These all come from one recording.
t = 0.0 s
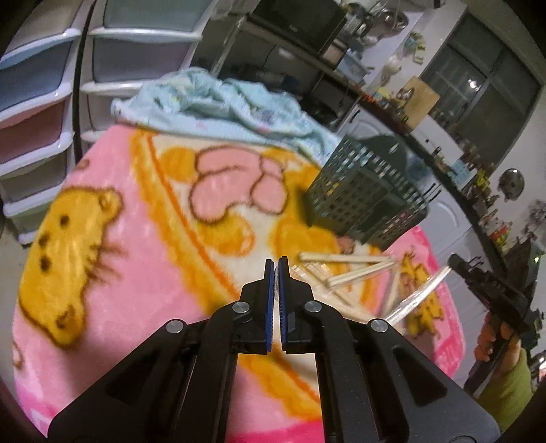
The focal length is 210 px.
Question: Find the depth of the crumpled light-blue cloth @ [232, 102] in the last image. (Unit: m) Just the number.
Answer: 0.347

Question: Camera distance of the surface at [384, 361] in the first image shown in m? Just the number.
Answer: 0.047

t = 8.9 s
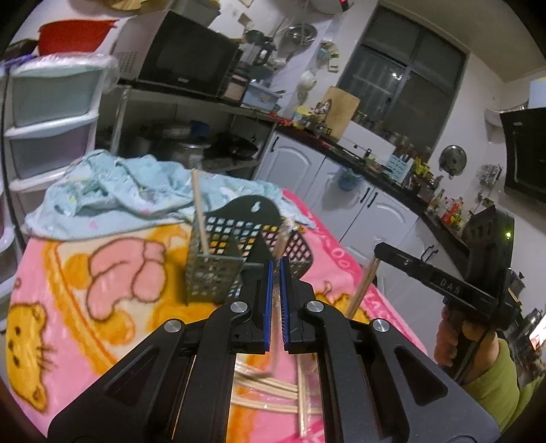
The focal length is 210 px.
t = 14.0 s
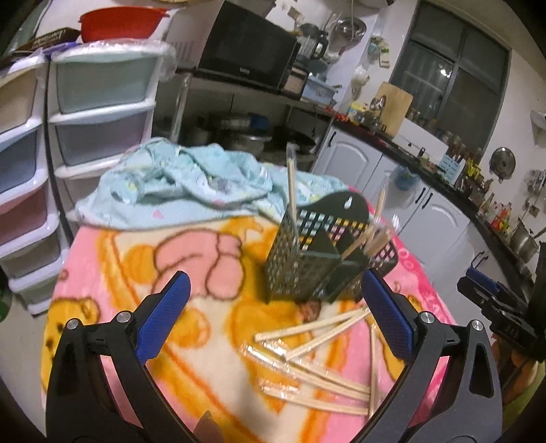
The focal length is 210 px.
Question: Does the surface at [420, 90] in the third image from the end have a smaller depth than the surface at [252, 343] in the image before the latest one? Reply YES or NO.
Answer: NO.

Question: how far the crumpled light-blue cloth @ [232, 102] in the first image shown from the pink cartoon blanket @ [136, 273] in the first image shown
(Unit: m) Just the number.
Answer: 0.334

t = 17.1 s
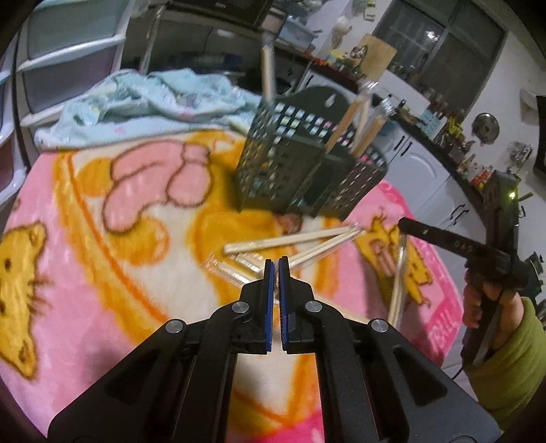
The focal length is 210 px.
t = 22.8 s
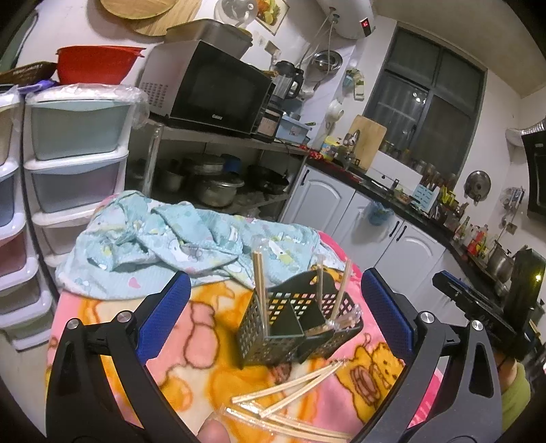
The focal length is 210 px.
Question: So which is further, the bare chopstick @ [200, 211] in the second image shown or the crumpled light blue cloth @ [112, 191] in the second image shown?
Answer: crumpled light blue cloth

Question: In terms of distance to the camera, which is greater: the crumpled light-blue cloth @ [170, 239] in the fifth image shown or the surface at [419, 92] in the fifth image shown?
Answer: surface at [419, 92] in the fifth image shown

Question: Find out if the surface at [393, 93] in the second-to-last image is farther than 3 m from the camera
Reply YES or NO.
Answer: NO.

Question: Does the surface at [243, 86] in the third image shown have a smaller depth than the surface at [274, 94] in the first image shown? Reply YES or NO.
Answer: NO.

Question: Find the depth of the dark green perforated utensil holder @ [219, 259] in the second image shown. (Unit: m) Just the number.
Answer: 0.246

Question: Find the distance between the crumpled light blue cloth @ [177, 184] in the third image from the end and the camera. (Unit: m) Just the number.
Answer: 0.363

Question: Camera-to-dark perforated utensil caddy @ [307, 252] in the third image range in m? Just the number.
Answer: 0.230

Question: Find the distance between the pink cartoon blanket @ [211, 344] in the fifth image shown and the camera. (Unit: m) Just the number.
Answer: 0.281

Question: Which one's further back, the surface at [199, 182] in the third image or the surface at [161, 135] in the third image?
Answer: surface at [161, 135] in the third image

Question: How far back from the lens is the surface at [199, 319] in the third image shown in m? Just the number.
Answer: 0.226

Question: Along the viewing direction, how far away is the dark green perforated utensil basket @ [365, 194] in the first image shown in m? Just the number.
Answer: 0.246

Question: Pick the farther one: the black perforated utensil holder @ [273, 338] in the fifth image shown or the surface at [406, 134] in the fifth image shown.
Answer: surface at [406, 134] in the fifth image shown

